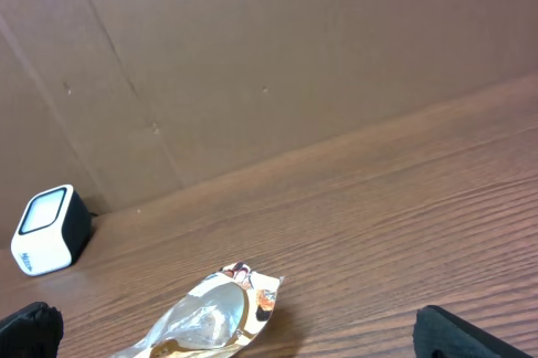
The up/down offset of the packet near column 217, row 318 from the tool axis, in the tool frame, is 13.2 centimetres down.
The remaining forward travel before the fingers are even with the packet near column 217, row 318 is 13.7 centimetres.
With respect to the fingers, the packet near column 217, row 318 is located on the left.
